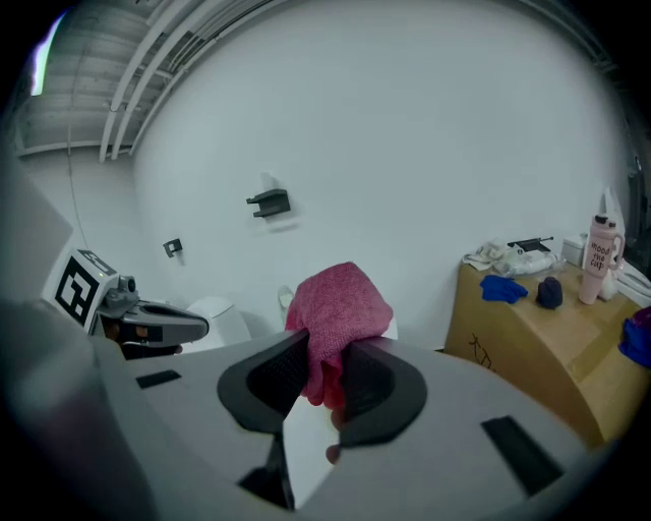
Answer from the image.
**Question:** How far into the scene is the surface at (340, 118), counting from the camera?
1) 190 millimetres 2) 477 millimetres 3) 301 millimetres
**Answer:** 2

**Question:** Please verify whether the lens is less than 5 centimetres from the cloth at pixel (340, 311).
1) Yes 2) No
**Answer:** 2

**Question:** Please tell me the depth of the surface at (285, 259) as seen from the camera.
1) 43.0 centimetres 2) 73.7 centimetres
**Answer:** 2

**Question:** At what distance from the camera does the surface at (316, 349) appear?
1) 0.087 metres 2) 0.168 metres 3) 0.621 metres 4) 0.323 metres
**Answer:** 1

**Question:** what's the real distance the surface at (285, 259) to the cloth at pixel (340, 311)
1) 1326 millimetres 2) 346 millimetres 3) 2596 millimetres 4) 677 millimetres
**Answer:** 4

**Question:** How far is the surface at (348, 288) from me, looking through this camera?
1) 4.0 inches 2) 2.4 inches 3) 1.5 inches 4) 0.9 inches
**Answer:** 1

